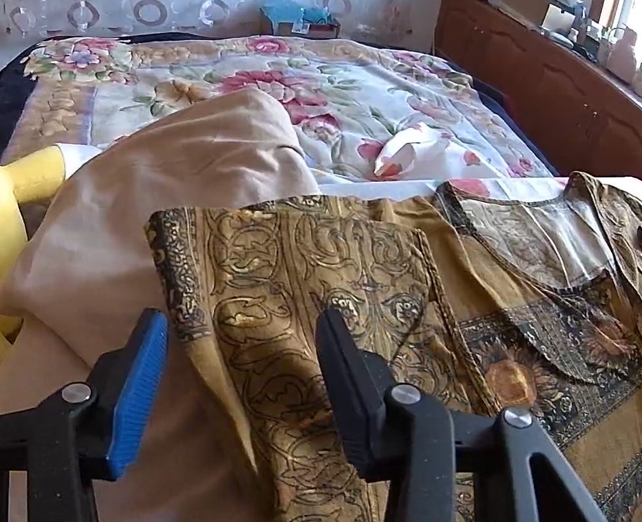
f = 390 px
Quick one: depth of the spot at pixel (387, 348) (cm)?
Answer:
It's roughly 17 centimeters from the lens.
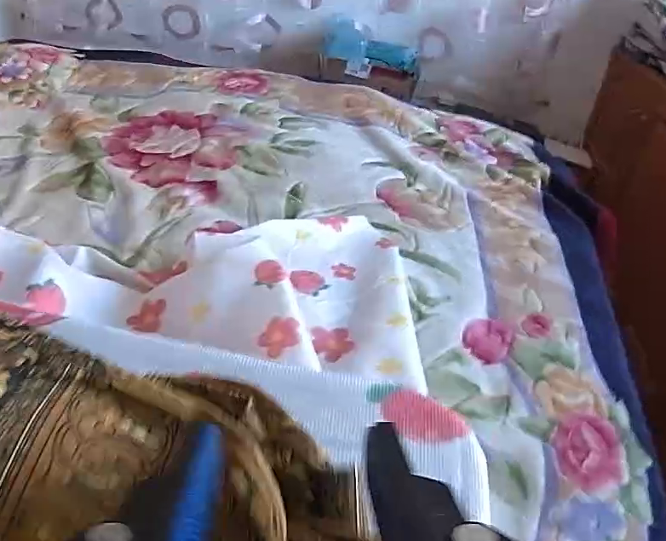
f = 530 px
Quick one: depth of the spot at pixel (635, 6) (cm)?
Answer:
It's roughly 142 centimeters from the lens.
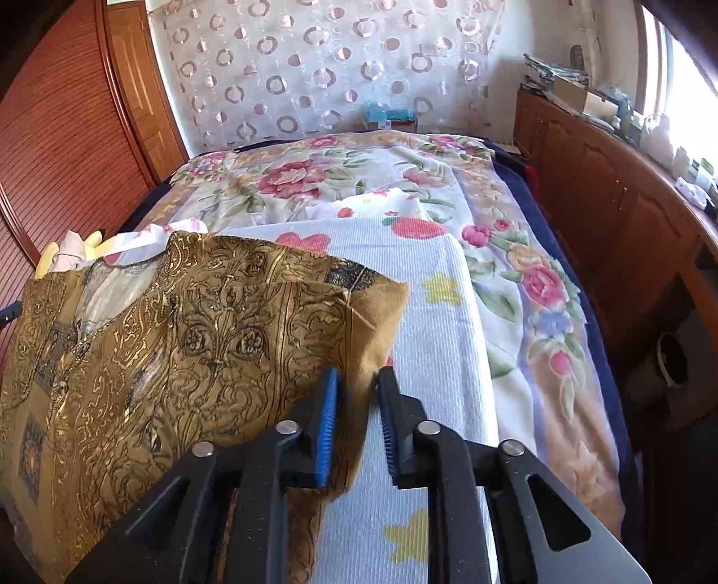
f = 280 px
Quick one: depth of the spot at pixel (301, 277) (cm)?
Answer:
It's roughly 16 centimeters from the lens.
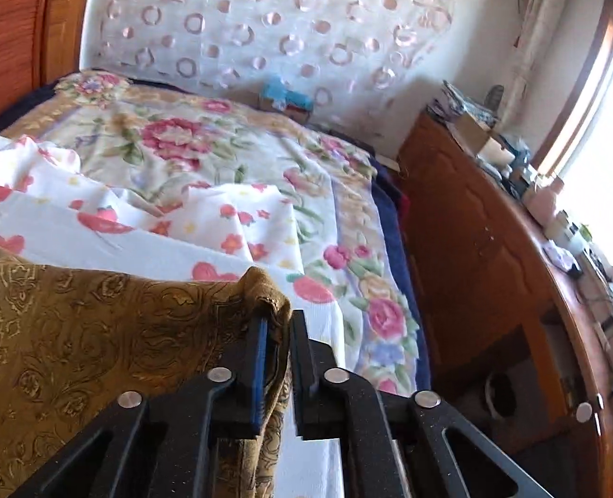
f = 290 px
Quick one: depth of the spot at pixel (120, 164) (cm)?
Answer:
It's roughly 63 centimeters from the lens.
